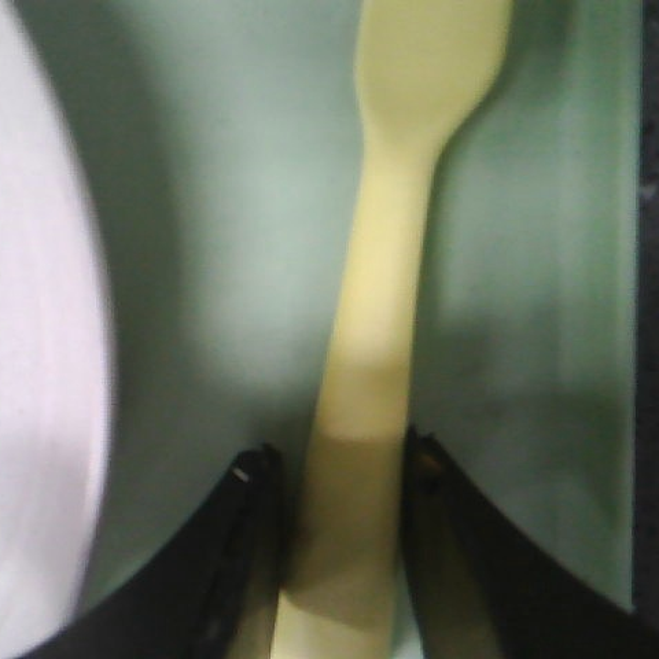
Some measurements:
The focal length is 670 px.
**how far is the pale-yellow plastic fork near 430,55 away from the gripper tips
a) 7.5 centimetres b) 11.7 centimetres c) 4.8 centimetres d) 18.2 centimetres**
a

